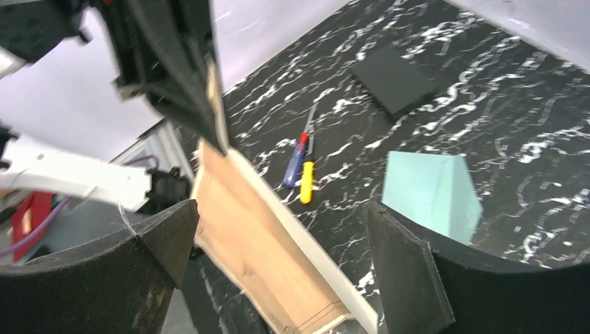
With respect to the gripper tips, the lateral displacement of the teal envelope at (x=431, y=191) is 24.3 cm to the right.
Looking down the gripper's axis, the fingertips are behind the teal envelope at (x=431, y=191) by 21.6 cm.
